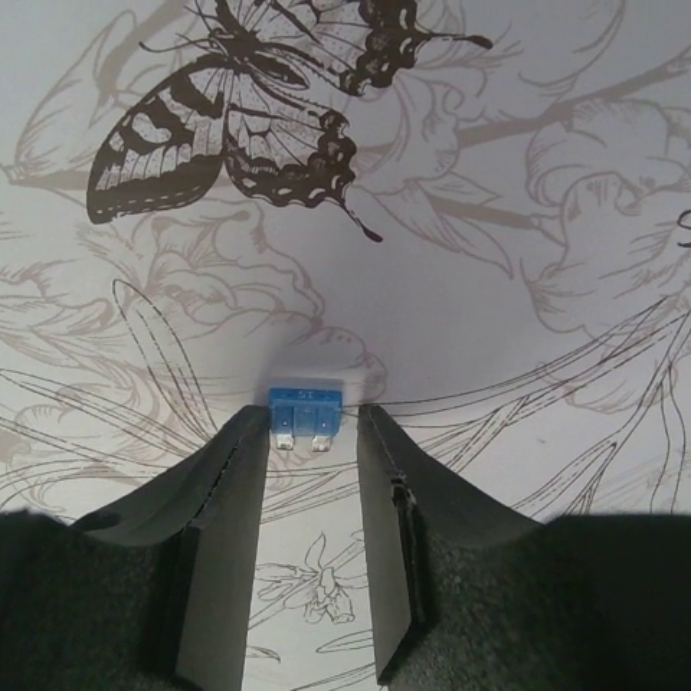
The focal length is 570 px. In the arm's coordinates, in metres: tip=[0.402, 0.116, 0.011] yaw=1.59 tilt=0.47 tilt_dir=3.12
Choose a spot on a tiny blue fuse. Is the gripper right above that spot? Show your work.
Tiny blue fuse: pixel (303, 411)
Spot straight below the gripper: (299, 417)
Gap right in the image ~ 0.001 m
Gap up in the image ~ 0.002 m
Image right, in the arm's axes = (cos(yaw), sin(yaw)) = (cos(1.59), sin(1.59)) = (-0.019, 1.000)
Image up, in the arm's axes = (-sin(yaw), cos(yaw)) = (-1.000, -0.019)
Move = gap right * image right + gap up * image up = 0.001 * (-0.019, 1.000) + 0.002 * (-1.000, -0.019) = (-0.002, 0.001) m
Goal = tip + move = (0.402, 0.116) + (-0.002, 0.001) = (0.400, 0.117) m
Distance to move = sqrt((-0.002)**2 + 0.001**2) = 0.002 m
Lined up (within 0.02 m)? 0.002 < 0.02, so yes
